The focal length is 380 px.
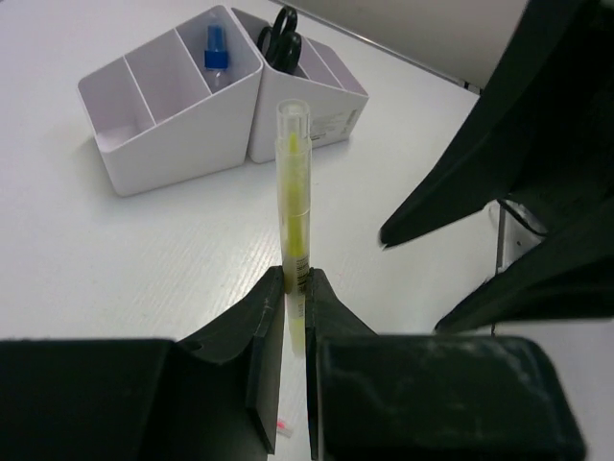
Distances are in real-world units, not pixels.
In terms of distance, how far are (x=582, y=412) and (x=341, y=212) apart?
324 millimetres

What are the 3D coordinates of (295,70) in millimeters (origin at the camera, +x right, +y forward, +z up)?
(-13, 339, 149)

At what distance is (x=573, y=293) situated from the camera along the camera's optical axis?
13.9 cm

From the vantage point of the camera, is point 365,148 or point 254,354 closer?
point 254,354

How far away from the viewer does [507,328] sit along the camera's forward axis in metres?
0.407

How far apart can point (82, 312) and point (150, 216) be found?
0.352 feet

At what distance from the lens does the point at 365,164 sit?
47.9cm

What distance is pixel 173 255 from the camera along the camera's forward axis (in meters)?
0.360

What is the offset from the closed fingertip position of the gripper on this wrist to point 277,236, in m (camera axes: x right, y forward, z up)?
(-0.028, 0.248, 0.015)

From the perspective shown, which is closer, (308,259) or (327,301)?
(327,301)

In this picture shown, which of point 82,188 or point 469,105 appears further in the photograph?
point 469,105

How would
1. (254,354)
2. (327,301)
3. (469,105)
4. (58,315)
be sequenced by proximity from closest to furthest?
(254,354) → (327,301) → (58,315) → (469,105)

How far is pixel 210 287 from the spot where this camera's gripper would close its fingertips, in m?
0.225

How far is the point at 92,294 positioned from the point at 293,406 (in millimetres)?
200

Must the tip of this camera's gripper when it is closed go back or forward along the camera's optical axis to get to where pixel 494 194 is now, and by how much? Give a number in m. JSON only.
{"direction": "forward", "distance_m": 0.038}

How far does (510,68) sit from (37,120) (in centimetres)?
44.9

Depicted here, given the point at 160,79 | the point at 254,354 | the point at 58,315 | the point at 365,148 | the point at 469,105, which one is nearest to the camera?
the point at 254,354

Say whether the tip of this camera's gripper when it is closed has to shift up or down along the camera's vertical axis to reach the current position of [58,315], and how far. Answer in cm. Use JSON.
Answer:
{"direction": "down", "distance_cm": 5.1}

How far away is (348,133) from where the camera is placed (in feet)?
1.576

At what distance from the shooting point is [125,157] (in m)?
0.330

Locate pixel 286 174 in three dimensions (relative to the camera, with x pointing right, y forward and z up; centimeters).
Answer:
(-0.6, 10.2, 1.7)

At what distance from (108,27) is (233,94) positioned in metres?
0.297

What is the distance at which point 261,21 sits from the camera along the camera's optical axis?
0.383 metres

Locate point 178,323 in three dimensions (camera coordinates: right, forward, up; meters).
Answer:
(-0.116, 0.331, -0.078)

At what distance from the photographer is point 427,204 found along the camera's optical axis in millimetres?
170

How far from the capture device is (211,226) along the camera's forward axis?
385 millimetres

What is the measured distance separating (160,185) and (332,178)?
0.639ft
